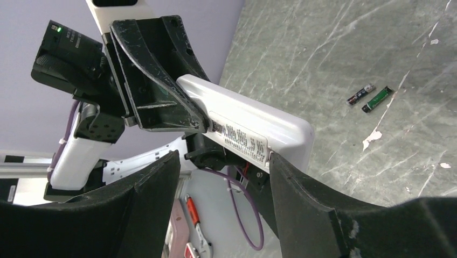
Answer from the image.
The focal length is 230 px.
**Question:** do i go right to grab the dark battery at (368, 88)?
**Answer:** yes

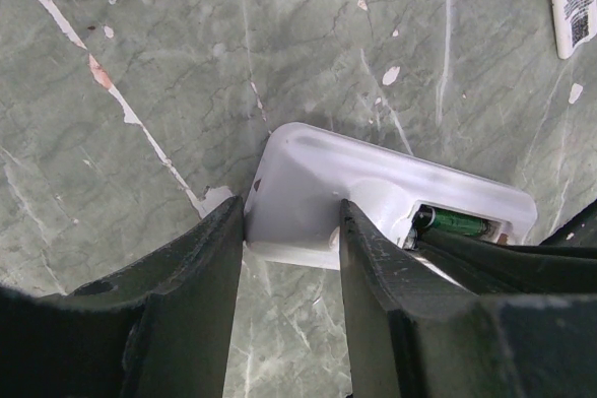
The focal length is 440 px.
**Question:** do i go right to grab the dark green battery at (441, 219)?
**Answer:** yes

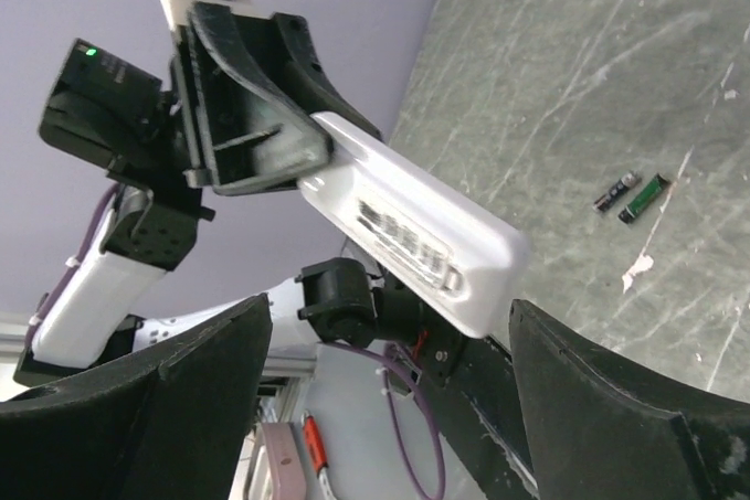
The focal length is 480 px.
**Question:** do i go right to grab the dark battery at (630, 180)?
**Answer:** yes

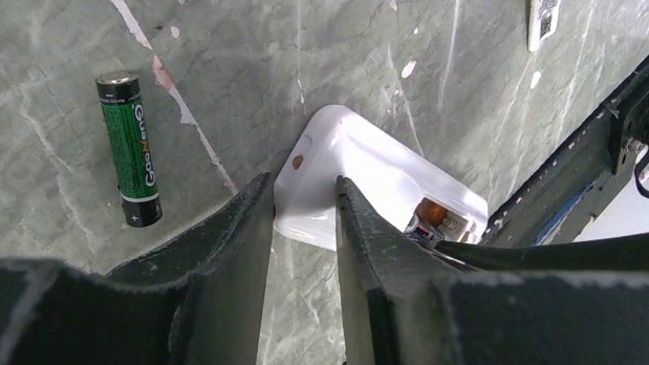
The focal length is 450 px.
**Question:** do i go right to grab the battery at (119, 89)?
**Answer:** no

